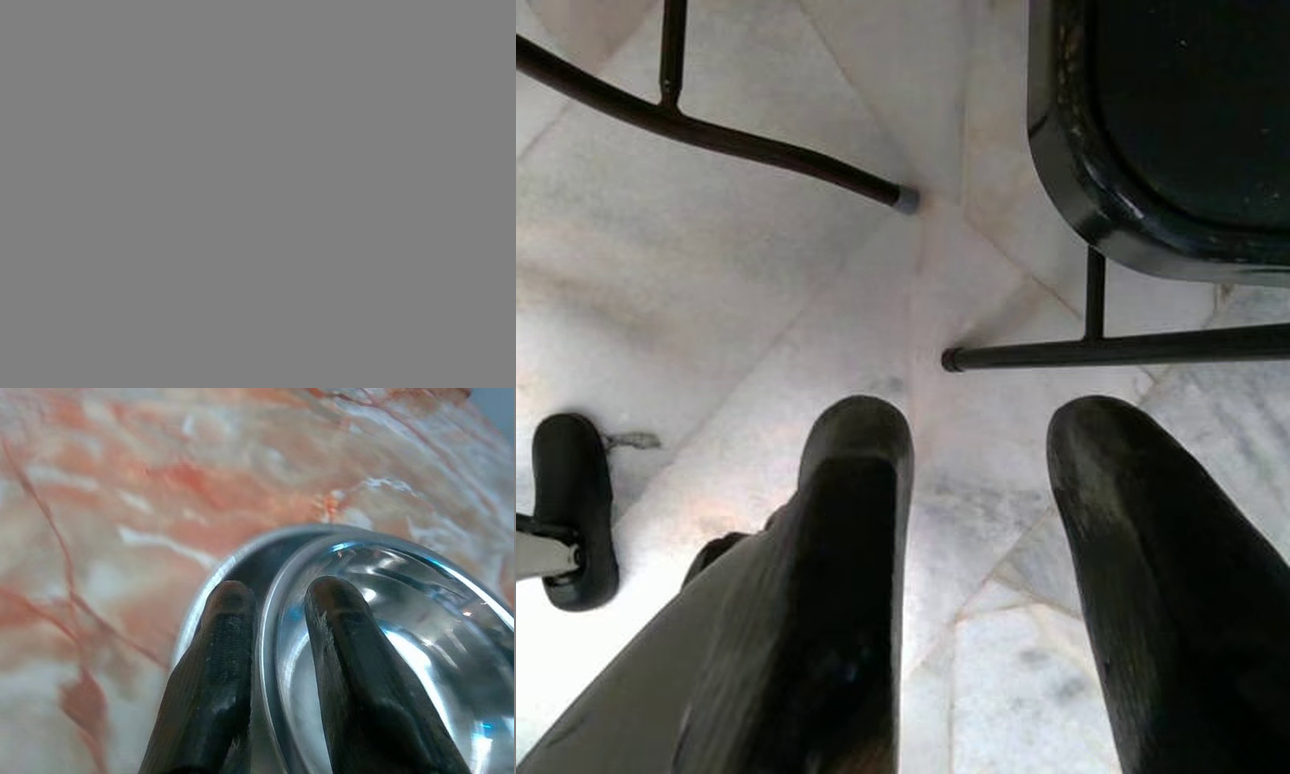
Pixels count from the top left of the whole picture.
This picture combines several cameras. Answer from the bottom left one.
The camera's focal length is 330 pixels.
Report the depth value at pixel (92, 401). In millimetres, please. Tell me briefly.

Pixel (92, 401) appears at a camera distance of 242 millimetres.

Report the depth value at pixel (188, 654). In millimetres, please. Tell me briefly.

Pixel (188, 654) appears at a camera distance of 71 millimetres.

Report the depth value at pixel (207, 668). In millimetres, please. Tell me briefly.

Pixel (207, 668) appears at a camera distance of 62 millimetres.

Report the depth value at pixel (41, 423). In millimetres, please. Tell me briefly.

Pixel (41, 423) appears at a camera distance of 210 millimetres.

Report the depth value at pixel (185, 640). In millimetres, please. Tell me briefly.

Pixel (185, 640) appears at a camera distance of 139 millimetres.

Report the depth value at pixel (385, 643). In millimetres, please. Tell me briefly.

Pixel (385, 643) appears at a camera distance of 68 millimetres.

